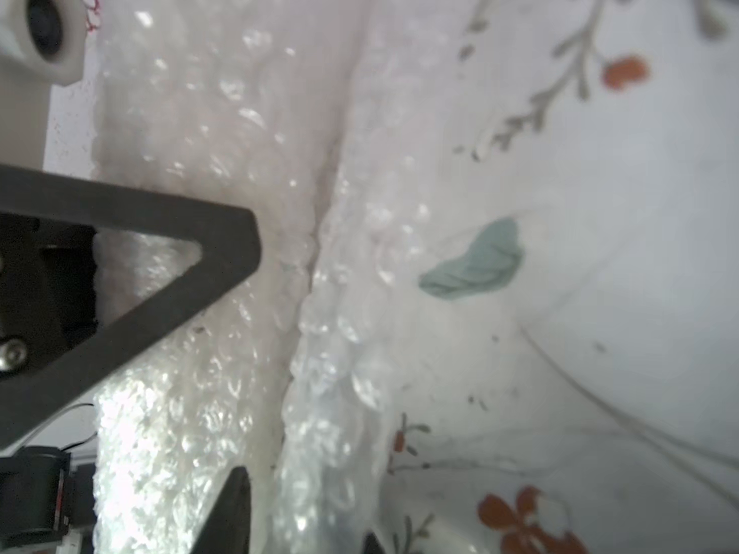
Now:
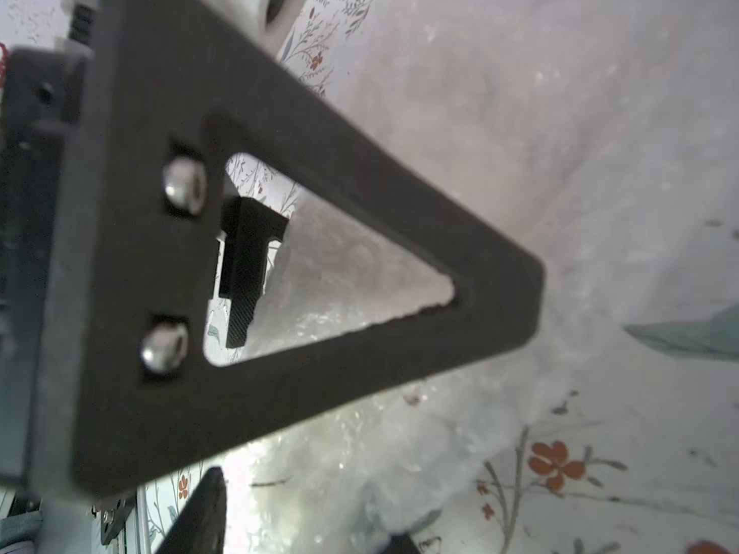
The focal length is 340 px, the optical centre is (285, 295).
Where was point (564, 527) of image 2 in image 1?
[397, 506]
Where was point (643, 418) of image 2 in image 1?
[436, 372]
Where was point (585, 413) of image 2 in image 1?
[400, 379]
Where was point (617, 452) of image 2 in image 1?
[422, 414]
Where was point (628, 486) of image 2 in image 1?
[433, 449]
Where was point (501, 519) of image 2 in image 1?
hidden
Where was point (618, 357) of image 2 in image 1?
[413, 312]
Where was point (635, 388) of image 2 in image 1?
[427, 341]
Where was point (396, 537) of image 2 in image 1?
on the gripper
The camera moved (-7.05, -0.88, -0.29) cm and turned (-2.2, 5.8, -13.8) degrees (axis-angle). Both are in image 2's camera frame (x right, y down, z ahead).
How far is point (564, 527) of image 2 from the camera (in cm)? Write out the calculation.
In image 1: (397, 506)
Lens distortion: small, but non-square pixels can throw off triangulation
Estimated depth ≈ 9.4 cm
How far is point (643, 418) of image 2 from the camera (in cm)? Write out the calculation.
In image 1: (436, 372)
Lens distortion: small, but non-square pixels can throw off triangulation
Estimated depth ≈ 8.8 cm
